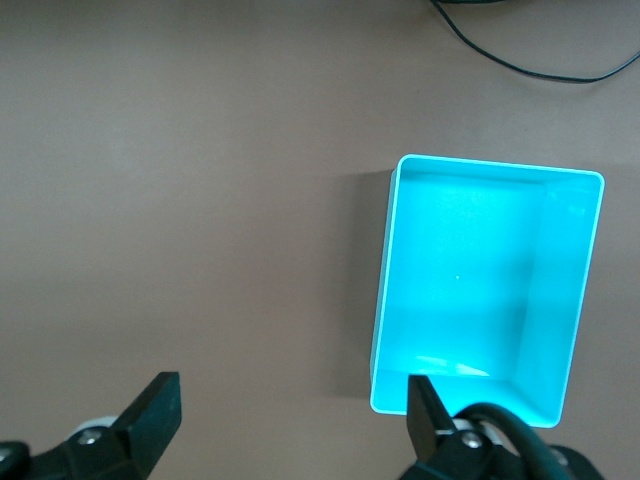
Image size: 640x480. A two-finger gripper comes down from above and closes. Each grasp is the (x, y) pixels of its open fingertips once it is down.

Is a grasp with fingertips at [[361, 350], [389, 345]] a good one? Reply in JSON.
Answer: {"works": true}

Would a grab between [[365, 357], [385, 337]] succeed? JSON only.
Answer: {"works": false, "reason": "slips"}

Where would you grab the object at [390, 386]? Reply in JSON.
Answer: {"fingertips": [[363, 348], [387, 343]]}

